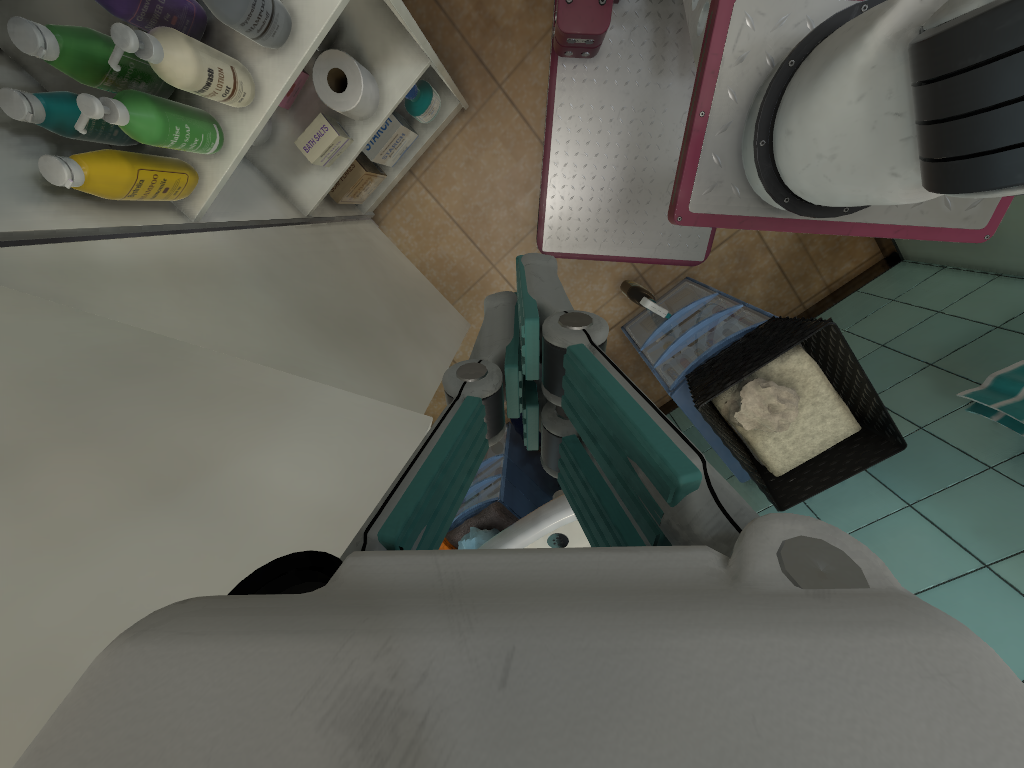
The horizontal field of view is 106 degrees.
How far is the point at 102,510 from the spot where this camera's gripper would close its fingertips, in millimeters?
246

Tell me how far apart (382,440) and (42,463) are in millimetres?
189

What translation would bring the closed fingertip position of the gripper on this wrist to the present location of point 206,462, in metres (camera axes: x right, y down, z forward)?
(-0.201, 0.067, 0.122)

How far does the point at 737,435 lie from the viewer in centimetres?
100.7

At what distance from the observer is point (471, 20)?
1.169 meters

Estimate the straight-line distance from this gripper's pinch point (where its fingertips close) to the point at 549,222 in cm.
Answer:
115.0

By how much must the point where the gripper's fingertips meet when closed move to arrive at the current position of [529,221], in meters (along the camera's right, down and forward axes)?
(0.060, -0.570, 1.264)

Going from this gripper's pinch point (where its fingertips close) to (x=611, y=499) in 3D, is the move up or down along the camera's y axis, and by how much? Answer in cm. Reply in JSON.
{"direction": "down", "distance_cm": 4.0}

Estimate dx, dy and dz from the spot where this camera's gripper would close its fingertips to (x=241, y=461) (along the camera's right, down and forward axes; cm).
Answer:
(-18.5, 6.9, 13.1)

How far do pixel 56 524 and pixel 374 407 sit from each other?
7.99 inches

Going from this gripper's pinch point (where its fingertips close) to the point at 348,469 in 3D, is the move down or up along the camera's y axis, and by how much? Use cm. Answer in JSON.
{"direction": "down", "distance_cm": 7.9}

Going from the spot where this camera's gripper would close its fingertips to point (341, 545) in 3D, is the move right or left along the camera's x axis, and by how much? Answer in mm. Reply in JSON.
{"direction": "left", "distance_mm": 104}

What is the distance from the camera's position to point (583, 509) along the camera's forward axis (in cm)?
8.9

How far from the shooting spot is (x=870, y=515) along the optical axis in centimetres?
85.2

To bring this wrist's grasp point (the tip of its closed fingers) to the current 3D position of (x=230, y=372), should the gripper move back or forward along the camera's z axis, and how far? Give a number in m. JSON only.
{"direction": "forward", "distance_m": 0.212}

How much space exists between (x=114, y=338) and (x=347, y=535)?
0.290 meters

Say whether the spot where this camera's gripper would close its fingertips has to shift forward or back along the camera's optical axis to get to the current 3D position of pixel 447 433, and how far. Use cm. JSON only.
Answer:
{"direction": "back", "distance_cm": 5.1}

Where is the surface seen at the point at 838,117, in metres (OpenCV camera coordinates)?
(0.254, -0.208, 0.301)

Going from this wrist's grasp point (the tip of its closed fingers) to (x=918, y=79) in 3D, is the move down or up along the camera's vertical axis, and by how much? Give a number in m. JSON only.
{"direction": "up", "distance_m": 0.168}

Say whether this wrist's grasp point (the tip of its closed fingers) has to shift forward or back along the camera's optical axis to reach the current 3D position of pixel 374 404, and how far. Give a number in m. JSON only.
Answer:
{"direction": "forward", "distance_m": 0.239}
